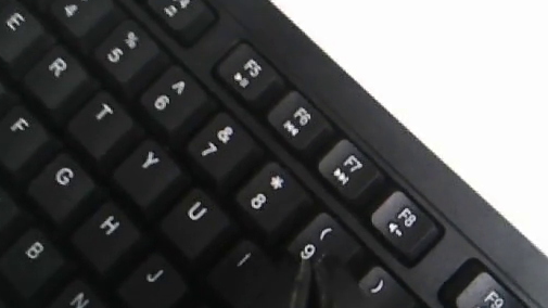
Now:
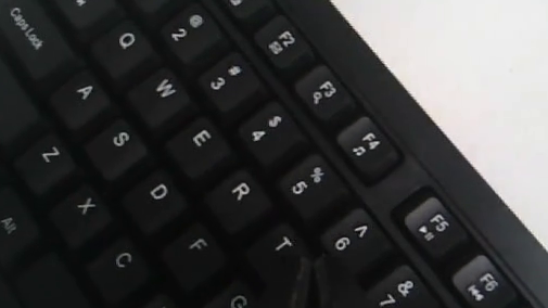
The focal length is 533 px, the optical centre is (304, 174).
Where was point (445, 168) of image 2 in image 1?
[258, 22]
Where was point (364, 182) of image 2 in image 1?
[181, 46]
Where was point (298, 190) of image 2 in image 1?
[117, 60]
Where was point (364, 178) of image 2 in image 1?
[180, 41]
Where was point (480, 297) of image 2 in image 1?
[297, 132]
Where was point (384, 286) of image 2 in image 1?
[206, 137]
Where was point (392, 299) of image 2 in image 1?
[214, 148]
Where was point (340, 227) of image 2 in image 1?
[159, 88]
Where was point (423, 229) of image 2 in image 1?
[239, 78]
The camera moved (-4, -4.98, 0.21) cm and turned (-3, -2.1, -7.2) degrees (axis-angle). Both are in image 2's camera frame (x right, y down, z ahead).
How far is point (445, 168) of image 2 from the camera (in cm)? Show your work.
Match in image 1: (258, 22)
Lens distortion: small
With the camera's turn undone = (258, 22) rotated by (3, 2.1, 7.2) degrees = (298, -12)
Shift in y = -12 - 168 = -180 px
Pixels from centre = -12 - 174 = -186 px
Depth = (focal length * move down - pixels from centre * move ahead) / shift = (533 * (-4.98) - (-186) * 0.21) / (-180) = (-2654.34 - (-39.06)) / (-180) = -2615.28 / (-180) = 14.5 cm
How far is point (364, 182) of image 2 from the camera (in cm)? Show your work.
Match in image 1: (181, 46)
Lens distortion: small
With the camera's turn undone = (181, 46) rotated by (3, 2.1, 7.2) degrees = (219, 4)
Shift in y = 4 - 182 = -178 px
Pixels from centre = 4 - 174 = -170 px
Depth = (focal length * move down - pixels from centre * move ahead) / shift = (533 * (-4.98) - (-170) * 0.21) / (-178) = (-2654.34 - (-35.7)) / (-178) = -2618.64 / (-178) = 14.7 cm
